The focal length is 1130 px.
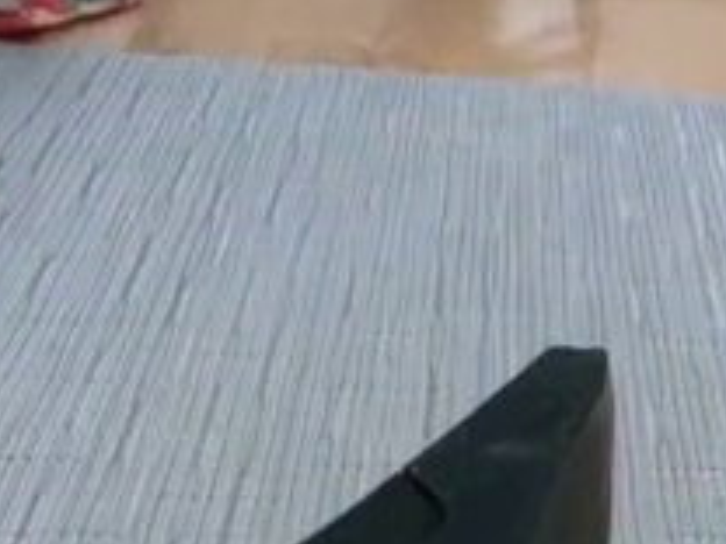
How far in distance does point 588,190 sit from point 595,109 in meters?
0.062

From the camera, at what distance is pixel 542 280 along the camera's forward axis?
0.388 m

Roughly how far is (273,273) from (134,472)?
90 mm

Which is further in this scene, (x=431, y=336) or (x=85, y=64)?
(x=85, y=64)

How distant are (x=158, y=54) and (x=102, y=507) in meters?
0.246

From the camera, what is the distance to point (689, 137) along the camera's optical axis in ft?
1.521

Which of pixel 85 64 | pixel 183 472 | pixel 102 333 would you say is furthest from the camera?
pixel 85 64

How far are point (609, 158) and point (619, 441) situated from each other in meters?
0.155

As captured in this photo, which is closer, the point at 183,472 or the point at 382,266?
the point at 183,472

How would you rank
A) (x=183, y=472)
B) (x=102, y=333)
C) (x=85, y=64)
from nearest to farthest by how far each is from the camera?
(x=183, y=472) < (x=102, y=333) < (x=85, y=64)

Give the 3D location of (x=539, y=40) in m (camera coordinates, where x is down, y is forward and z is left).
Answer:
(-0.111, 0.532, -0.083)

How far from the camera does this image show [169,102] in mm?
478

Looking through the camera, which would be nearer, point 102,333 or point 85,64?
point 102,333

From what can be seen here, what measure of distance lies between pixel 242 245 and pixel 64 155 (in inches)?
3.38

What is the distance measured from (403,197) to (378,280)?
0.165 ft

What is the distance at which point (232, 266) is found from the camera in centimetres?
39.5

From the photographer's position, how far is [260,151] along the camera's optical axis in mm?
451

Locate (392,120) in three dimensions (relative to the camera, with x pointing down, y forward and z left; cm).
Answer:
(-6.2, 47.1, -1.3)

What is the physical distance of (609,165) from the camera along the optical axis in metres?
0.446

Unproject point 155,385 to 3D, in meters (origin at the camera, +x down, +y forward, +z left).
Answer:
(0.032, 0.353, 0.056)

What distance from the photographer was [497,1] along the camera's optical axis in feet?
1.845

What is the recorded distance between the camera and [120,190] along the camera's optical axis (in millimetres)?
431

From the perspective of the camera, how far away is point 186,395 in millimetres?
348
